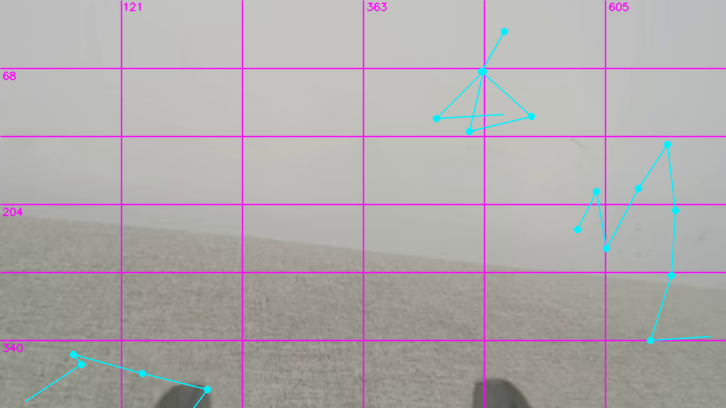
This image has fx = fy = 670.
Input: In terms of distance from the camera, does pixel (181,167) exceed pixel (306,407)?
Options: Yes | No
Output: Yes
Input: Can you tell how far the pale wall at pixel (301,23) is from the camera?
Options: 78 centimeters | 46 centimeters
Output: 46 centimeters
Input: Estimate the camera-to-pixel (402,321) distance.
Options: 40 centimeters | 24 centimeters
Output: 24 centimeters
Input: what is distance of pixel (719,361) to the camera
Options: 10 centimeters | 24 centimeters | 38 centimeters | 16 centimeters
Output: 24 centimeters
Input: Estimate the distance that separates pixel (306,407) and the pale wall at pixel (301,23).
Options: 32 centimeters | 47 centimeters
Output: 32 centimeters
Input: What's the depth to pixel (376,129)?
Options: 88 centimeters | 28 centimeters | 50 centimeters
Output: 50 centimeters
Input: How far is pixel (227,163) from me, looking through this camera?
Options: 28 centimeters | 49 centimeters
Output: 49 centimeters
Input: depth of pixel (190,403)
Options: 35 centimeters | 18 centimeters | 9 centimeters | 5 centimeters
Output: 9 centimeters
